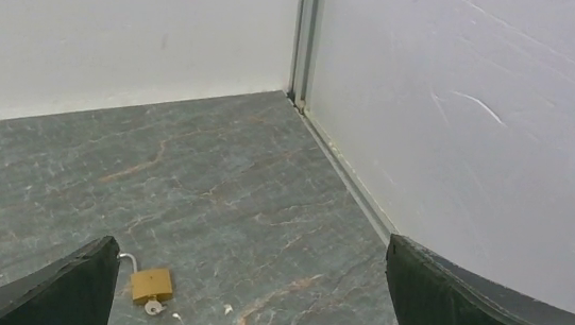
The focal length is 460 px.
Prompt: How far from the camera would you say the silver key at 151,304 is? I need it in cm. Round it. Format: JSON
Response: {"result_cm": 40}

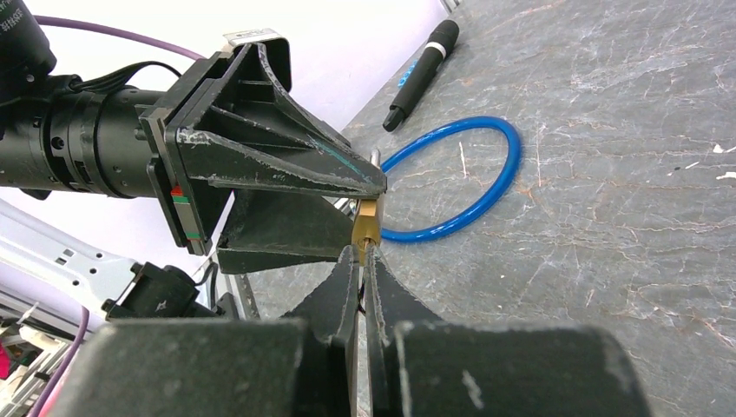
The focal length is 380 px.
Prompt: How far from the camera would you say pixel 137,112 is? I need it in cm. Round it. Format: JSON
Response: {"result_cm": 18}

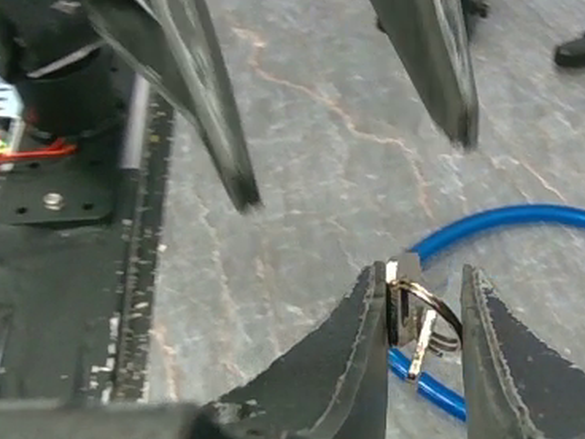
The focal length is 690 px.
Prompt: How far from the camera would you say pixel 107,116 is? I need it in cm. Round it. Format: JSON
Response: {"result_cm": 52}

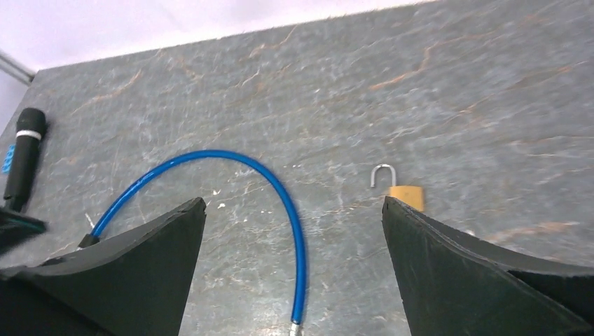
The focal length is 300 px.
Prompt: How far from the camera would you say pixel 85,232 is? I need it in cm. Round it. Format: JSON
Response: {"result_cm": 48}

